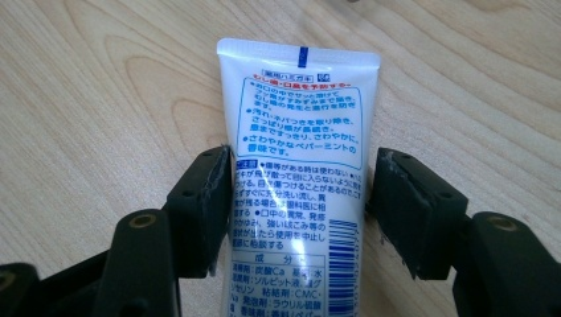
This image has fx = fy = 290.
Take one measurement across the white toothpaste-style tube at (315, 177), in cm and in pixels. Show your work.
Real size ≈ 3.6 cm
Opposite edges: (236, 177), (365, 177)
Size in the image = 365 − 236 = 129 px
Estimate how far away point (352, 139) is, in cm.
9.2
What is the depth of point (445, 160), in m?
0.110
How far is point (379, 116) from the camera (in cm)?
11.4
